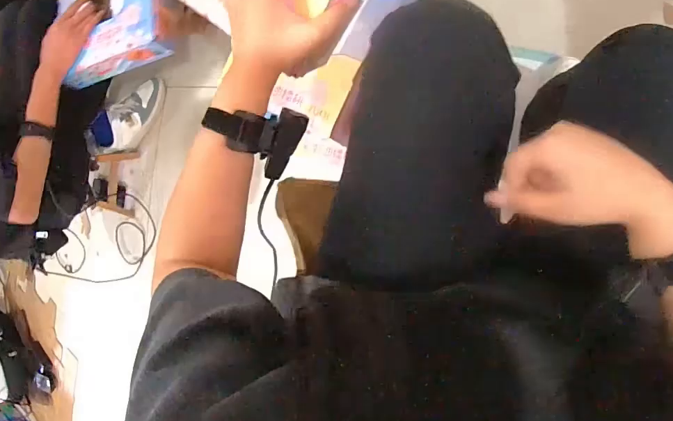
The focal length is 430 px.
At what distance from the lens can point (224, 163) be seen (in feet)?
1.230

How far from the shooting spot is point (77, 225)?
4.000ft

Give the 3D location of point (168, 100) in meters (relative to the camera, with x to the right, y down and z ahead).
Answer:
(-0.490, -0.298, 1.122)

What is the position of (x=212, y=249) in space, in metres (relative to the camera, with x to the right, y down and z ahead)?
(-0.117, 0.036, 0.387)

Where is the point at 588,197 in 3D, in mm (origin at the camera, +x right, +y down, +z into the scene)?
(175, -7, 260)

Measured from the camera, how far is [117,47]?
0.661m

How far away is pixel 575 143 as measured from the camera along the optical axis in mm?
265

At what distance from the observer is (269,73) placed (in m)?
0.380

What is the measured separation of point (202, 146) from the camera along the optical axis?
1.216ft

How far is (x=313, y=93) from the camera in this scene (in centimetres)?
66.7

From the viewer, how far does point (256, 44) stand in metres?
0.365

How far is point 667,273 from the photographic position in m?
0.248
